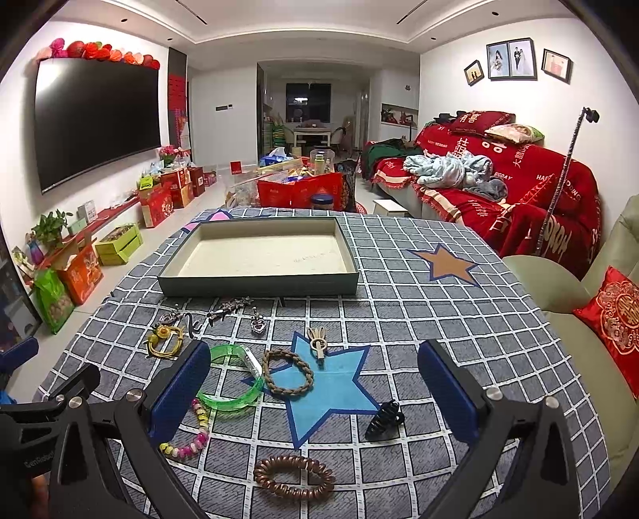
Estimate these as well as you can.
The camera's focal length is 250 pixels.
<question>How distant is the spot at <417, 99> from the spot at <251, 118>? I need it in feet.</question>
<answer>10.9</answer>
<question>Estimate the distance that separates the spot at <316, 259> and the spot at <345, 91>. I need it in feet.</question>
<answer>20.0</answer>
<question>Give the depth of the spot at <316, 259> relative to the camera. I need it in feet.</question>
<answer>1.4</answer>
